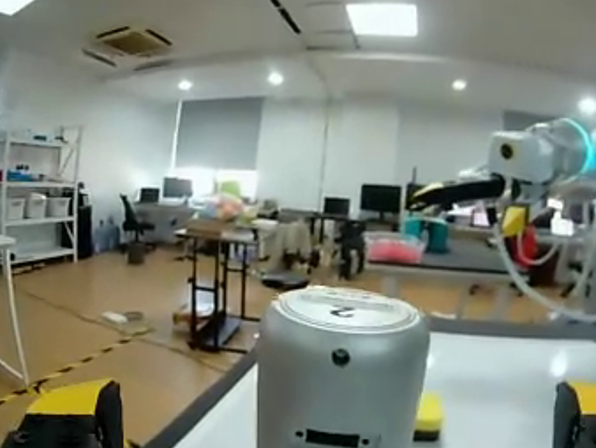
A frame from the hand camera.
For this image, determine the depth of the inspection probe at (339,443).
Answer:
8 centimeters.
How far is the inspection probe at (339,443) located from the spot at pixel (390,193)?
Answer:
480 centimeters.
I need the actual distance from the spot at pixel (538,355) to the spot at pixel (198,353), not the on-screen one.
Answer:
207 centimeters.
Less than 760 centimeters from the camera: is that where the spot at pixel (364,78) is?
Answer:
Yes.
